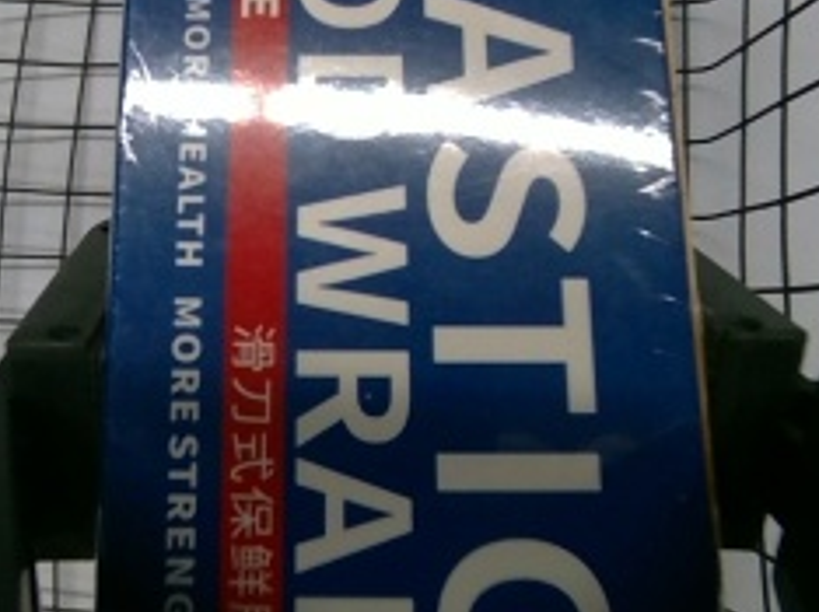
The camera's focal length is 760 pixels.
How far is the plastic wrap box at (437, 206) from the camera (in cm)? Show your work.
Physical span: about 4.3 cm
Opposite edges: (117, 206), (680, 206)
Span in the image = 680 - 117 = 563 px
Depth = focal length * physical span / span in the image = 760 * 4.3 / 563 = 5.8 cm
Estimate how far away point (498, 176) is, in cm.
5.9
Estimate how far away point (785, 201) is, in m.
0.125
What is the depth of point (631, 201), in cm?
5.8
